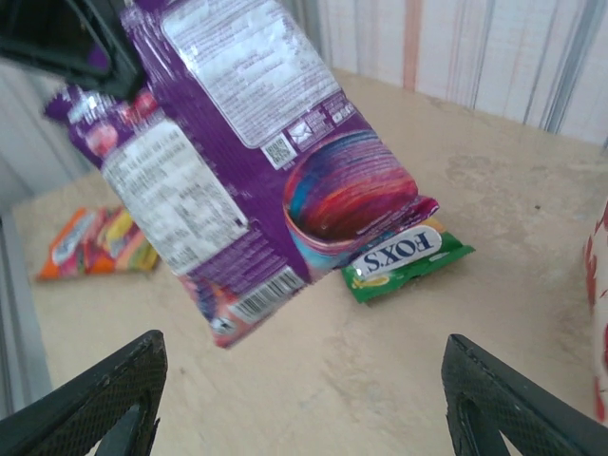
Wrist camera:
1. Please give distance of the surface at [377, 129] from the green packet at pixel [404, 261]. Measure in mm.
313
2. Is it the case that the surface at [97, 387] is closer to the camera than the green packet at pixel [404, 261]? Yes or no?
yes
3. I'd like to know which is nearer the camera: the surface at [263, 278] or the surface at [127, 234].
surface at [263, 278]
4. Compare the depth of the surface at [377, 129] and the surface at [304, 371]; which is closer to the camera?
surface at [304, 371]
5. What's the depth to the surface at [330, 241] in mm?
169
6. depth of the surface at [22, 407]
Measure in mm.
356
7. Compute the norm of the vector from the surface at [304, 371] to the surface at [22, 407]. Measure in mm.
274
